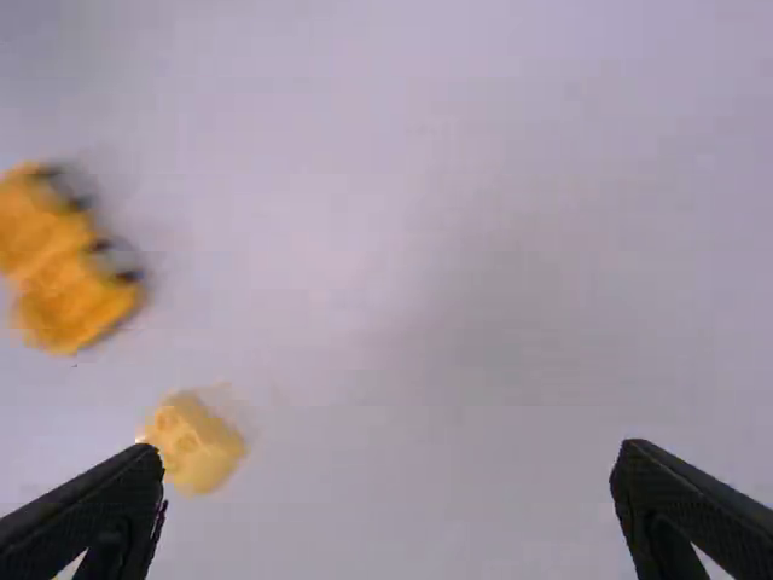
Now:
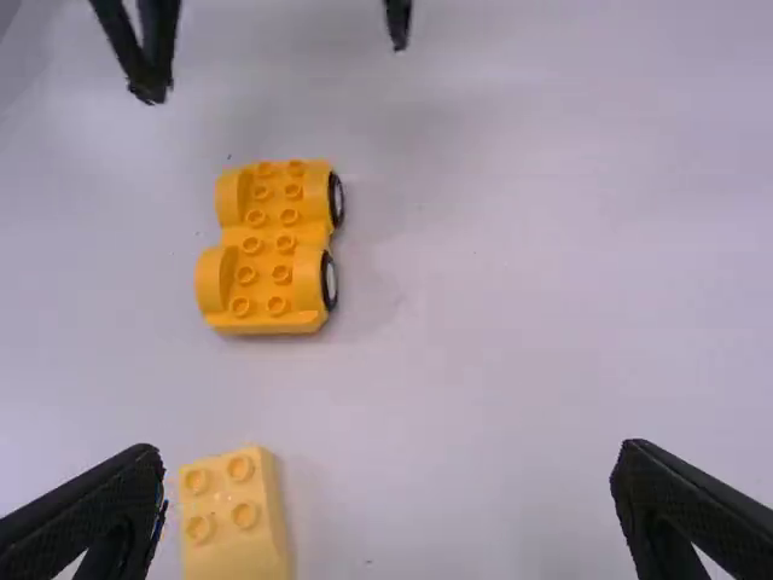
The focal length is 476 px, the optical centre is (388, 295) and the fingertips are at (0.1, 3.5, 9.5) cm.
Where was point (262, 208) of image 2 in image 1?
[18, 244]
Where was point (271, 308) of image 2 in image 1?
[95, 313]
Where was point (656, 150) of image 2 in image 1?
out of view
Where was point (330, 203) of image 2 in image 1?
[65, 195]
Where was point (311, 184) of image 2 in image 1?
[35, 190]
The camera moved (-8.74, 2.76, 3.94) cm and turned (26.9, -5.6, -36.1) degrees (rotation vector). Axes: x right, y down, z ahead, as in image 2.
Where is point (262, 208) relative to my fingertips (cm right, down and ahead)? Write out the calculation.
Same point in image 1: (18, 244)
Lens distortion: small
Corrected for the turn = (18, 244) rotated by (-26.9, 5.6, 36.1) degrees = (124, 274)
Disparity in x = 124 − 262 = -138 px
Pixels from centre = 124 − 388 = -264 px
Depth = (focal length × move right − pixels from centre × move ahead) / disparity = (476 × (-8.74) − (-264) × 3.94) / (-138) = (-4160.24 − (-1040.16)) / (-138) = -3120.08 / (-138) = 22.6 cm
Right of the camera = (x − centre x) × depth / focal length = (262 − 388) × 22.6 / 476 = -6.0 cm
Down from the camera = (y − centre y) × depth / focal length = (208 − 295) × 22.6 / 476 = -4.1 cm
Offset = (right, down, depth) − fingertips = (-6.0, -4.1, 22.6) − (0.1, 3.5, 9.5) = (-6.1, -7.6, 13.1) cm
Would closing now pinch that exact spot? no
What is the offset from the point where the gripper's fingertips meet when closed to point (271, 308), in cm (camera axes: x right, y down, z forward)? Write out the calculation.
Same point in image 1: (95, 313)
Lens distortion: small
Corrected for the turn = (95, 313) rotated by (-26.9, 5.6, 36.1) degrees = (120, 362)
Disparity in x = 120 − 271 = -151 px
Pixels from centre = 120 − 388 = -268 px
Depth = (focal length × move right − pixels from centre × move ahead) / disparity = (476 × (-8.74) − (-268) × 3.94) / (-151) = (-4160.24 − (-1055.92)) / (-151) = -3104.32 / (-151) = 20.6 cm
Right of the camera = (x − centre x) × depth / focal length = (271 − 388) × 20.6 / 476 = -5.1 cm
Down from the camera = (y − centre y) × depth / focal length = (308 − 295) × 20.6 / 476 = 0.6 cm
Offset = (right, down, depth) − fingertips = (-5.1, 0.6, 20.6) − (0.1, 3.5, 9.5) = (-5.2, -2.9, 11.1) cm
Would closing now pinch that exact spot? no
